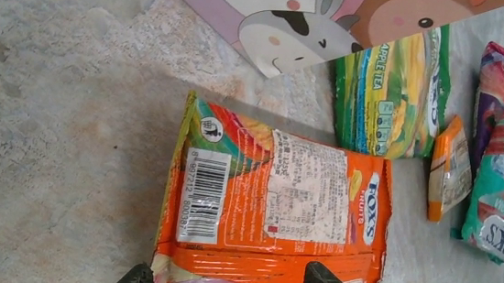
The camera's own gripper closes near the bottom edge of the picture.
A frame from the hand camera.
Can you confirm the teal packet lies to the right of the end effector?
Yep.
Estimate how much forward motion is left before the fingertips come level with the teal packet.
20.9 cm.
sideways move needed to align with the small orange bar?
Right 18.4 cm.
